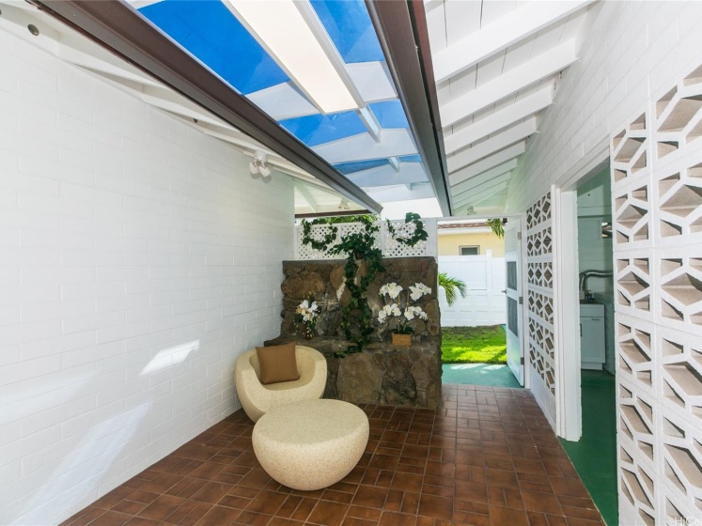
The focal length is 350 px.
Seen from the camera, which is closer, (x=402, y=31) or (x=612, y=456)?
(x=402, y=31)

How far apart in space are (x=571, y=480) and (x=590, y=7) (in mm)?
3132

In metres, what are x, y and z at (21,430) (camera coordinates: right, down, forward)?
(-1.87, 0.95, 2.05)

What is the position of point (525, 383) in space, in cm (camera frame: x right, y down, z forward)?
(228, 157, 456)

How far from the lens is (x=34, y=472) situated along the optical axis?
2.12 m

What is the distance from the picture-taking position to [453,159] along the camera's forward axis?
4084 millimetres

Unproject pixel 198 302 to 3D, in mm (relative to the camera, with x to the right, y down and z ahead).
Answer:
(-1465, 385, 3455)

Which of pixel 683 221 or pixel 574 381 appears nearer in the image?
pixel 683 221

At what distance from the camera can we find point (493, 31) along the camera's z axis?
1.98 meters

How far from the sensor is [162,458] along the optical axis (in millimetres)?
3013

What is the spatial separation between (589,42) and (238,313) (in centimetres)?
388

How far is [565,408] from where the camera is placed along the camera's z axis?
3138 mm

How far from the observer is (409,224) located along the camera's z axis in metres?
4.85

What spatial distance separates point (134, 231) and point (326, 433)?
212cm

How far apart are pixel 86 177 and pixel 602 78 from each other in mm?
3347

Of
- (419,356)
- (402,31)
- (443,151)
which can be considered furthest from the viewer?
(419,356)

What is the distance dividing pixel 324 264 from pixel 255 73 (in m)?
3.34

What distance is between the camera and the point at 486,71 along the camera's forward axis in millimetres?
2489

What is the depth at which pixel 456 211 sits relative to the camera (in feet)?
27.3

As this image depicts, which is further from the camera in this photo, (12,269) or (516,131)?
(516,131)

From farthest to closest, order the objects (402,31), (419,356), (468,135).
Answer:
(419,356)
(468,135)
(402,31)

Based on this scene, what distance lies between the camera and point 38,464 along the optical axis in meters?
2.14

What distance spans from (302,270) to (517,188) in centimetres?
351
